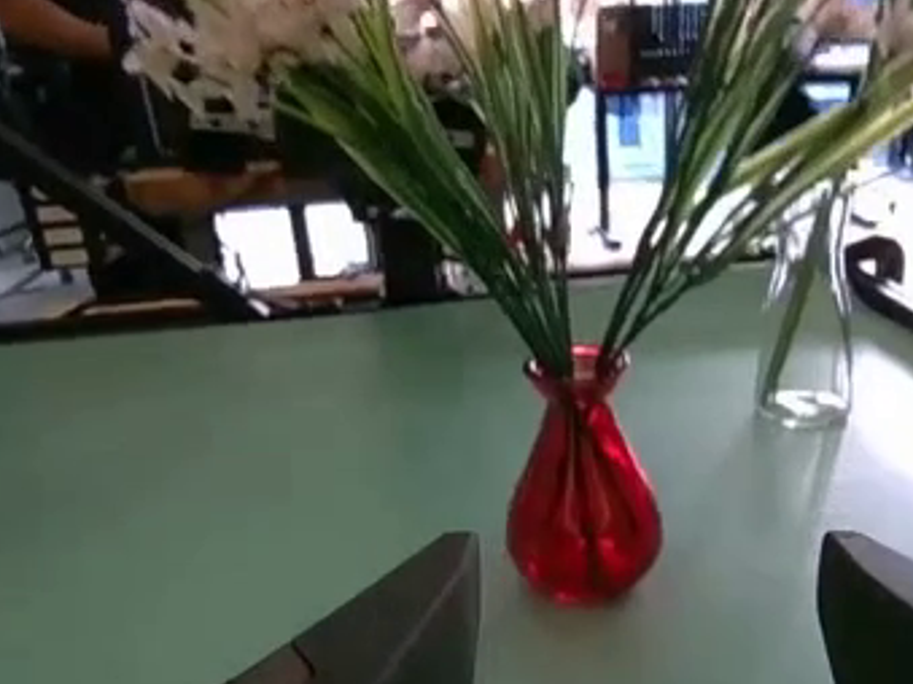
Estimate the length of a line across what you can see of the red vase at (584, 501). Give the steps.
Actual size ≈ 10.6 cm
Endpoints: (584, 346), (584, 604)
Apparent size = 604 - 346 = 258 px
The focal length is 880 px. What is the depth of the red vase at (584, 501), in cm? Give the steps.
Depth = focal length × actual size / apparent size = 880 × 10.6 / 258 = 36.2 cm
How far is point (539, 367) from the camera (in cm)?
34.8
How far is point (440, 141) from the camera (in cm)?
30.3
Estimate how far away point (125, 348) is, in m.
0.663
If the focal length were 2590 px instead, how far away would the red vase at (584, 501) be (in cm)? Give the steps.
Depth = focal length × actual size / apparent size = 2590 × 10.6 / 258 = 106.4 cm
